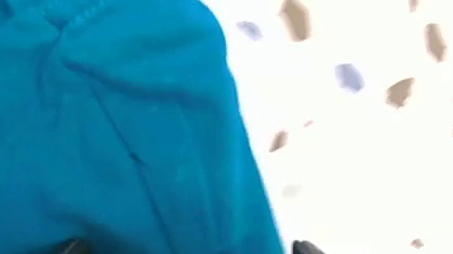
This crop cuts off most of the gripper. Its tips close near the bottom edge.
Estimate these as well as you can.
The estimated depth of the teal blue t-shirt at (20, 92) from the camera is 14 cm.
